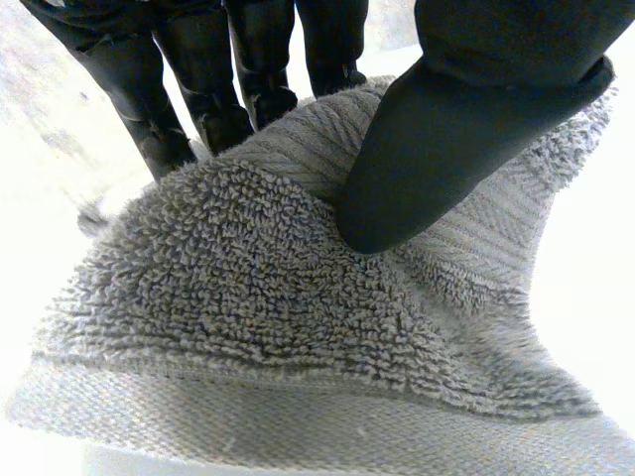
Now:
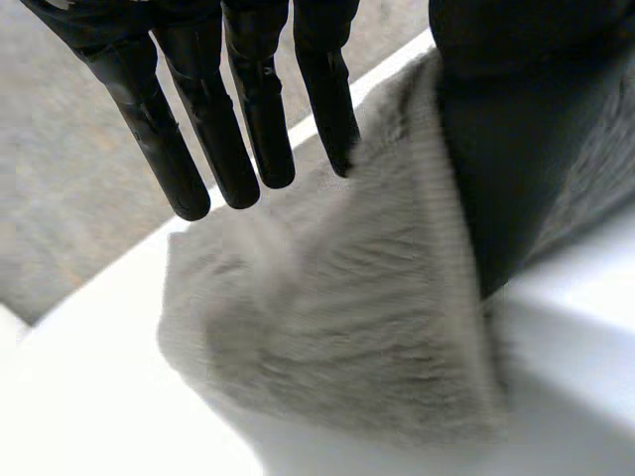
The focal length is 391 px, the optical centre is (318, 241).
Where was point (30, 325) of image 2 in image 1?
out of view
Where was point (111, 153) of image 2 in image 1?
out of view
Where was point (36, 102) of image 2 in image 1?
out of view
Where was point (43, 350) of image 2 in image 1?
out of view
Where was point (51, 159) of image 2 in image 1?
out of view
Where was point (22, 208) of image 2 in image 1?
out of view
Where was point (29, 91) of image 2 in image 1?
out of view
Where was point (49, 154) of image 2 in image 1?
out of view
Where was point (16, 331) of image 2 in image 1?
out of view
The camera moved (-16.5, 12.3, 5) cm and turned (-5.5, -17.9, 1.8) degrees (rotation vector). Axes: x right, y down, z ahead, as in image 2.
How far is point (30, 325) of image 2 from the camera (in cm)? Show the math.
Match in image 1: out of view, so can't triangulate
Depth by eye ≈ 57.0 cm
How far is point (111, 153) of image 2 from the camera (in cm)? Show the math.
Match in image 1: out of view, so can't triangulate
Depth by eye ≈ 57.4 cm
